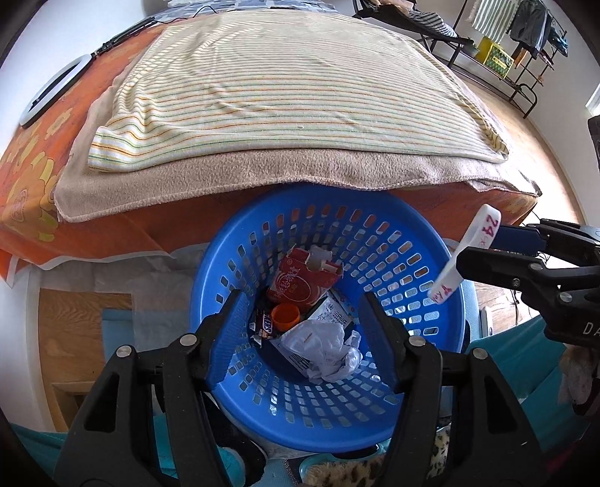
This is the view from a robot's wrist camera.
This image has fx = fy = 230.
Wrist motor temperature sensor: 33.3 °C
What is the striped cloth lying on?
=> A beige towel-like cloth
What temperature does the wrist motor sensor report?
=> 33.3 °C
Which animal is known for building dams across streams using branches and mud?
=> The beaver is known for building dams across streams.
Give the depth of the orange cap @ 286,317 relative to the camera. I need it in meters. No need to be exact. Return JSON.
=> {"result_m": 0.36}
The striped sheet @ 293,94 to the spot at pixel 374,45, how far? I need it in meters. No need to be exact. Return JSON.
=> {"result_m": 0.27}
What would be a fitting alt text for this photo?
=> Black gripper jaws reach toward a plastic basket holding a few pieces of rubbish beside a cloth-covered table.
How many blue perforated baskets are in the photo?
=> One
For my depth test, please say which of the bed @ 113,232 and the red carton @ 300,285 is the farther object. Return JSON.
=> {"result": "red carton"}
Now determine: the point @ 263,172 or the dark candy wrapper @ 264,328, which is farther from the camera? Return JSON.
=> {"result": "dark candy wrapper"}
